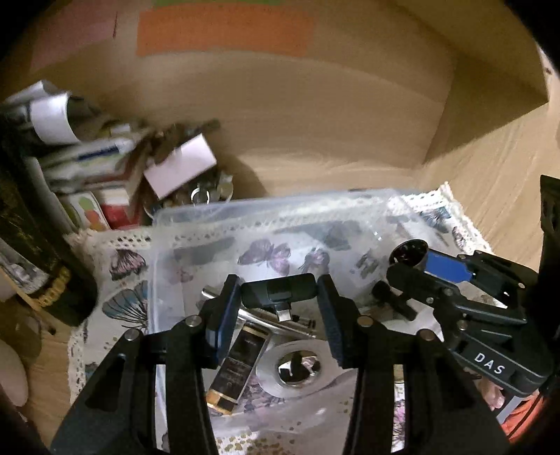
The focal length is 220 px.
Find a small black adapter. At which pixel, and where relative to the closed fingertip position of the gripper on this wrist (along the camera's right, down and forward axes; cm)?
(278, 289), offset (-0.1, 0.0, -1.5)

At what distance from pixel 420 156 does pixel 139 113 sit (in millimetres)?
504

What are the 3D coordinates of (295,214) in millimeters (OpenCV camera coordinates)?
(20, -16, 276)

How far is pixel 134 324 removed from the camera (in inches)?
5.62

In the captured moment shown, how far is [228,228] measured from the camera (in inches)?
9.16

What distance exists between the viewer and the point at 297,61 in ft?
0.672

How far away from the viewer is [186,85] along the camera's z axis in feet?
0.625

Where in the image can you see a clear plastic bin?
[280,214]

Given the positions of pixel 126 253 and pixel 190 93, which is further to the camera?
pixel 190 93

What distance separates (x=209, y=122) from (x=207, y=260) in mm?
164

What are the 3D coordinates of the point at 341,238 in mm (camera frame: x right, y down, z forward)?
(78, 15, 265)

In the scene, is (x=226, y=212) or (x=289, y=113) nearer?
(x=226, y=212)

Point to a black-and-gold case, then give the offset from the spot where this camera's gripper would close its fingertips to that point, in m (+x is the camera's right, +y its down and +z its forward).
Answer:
[242,364], offset (-0.028, 0.068, 0.005)

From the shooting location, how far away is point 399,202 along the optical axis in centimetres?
33.4

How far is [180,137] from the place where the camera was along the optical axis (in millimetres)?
181

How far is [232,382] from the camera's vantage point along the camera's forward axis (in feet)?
0.409

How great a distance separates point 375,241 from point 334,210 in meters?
0.071

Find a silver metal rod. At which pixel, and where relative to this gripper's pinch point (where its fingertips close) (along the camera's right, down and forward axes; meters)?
(269, 319), offset (-0.008, 0.042, 0.036)

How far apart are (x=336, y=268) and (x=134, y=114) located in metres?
0.300

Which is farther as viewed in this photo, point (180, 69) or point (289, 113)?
point (289, 113)

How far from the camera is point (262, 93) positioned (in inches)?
8.90
